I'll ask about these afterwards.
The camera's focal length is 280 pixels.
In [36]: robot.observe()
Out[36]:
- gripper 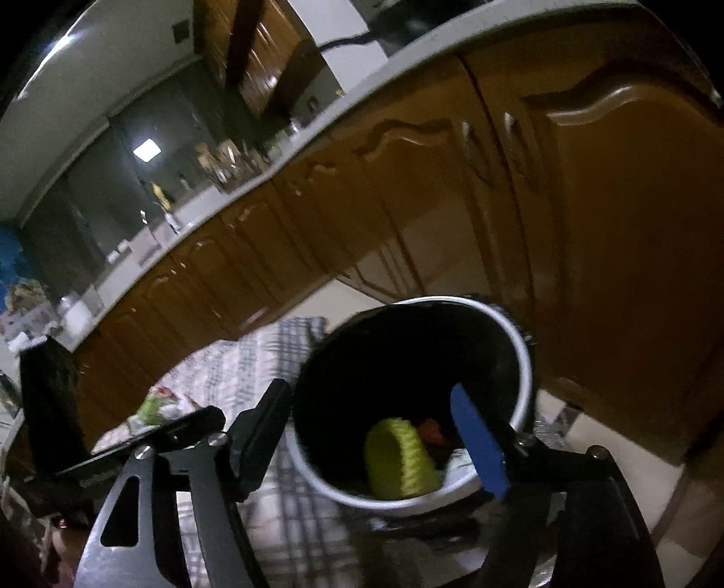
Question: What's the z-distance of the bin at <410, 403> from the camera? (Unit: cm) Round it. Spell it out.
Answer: thirty-two centimetres

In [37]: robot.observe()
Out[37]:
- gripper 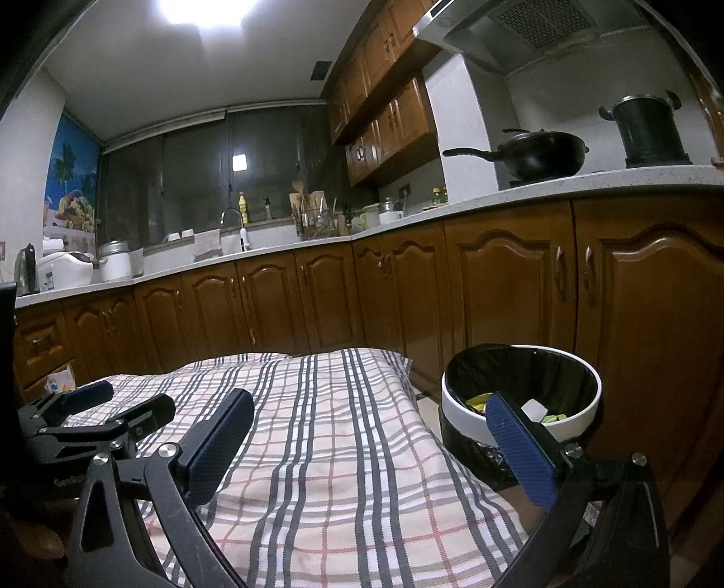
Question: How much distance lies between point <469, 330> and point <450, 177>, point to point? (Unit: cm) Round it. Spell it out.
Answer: seventy-seven centimetres

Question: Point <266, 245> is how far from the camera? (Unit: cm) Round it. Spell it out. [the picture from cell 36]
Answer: one hundred forty-seven centimetres

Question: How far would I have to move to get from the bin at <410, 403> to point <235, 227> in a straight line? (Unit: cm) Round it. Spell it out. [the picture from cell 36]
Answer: one hundred forty-one centimetres

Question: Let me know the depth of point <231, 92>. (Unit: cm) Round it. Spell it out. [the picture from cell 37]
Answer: one hundred sixty-one centimetres

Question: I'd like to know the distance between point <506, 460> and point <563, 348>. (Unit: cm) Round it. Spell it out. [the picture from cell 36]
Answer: fifty-one centimetres

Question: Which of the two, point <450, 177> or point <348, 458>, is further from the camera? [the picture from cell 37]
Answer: point <450, 177>

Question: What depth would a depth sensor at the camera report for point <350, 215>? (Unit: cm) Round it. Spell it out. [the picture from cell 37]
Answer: two hundred centimetres

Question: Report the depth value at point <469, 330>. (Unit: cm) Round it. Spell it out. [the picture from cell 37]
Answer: eighty-four centimetres

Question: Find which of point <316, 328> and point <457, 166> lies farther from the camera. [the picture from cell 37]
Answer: point <316, 328>

